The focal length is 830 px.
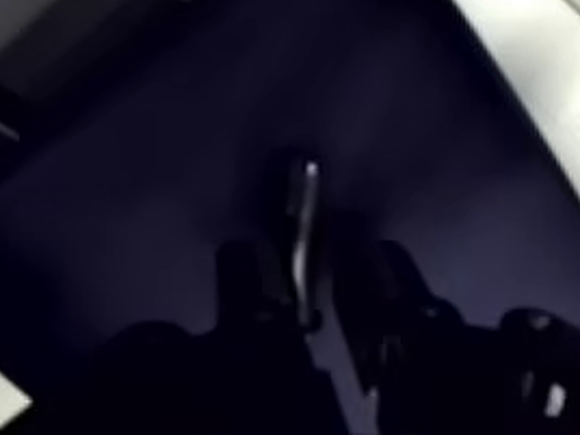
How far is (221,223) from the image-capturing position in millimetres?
174

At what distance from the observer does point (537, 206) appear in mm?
181

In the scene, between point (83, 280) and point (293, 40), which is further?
point (83, 280)

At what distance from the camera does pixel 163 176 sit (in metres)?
0.17

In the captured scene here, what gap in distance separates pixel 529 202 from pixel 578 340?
0.05 metres

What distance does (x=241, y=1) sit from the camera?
5.73 inches

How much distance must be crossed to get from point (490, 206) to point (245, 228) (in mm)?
54

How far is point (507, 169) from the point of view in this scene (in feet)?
0.57

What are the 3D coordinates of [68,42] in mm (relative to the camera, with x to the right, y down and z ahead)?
(-47, -37, 170)

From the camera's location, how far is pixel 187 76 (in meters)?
0.15

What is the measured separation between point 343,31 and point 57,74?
2.51 inches

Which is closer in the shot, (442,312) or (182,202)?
(442,312)

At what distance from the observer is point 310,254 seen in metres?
0.17

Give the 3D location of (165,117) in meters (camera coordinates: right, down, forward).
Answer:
(-0.024, -0.019, 0.157)

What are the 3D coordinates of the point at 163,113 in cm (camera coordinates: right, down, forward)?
(-2.4, -2.0, 15.6)

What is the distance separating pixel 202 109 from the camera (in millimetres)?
158

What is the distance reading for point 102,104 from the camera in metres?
0.15

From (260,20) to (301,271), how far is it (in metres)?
0.05

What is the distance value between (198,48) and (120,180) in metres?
0.03

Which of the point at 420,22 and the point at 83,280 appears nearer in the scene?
the point at 420,22

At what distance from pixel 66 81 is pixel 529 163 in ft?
0.33
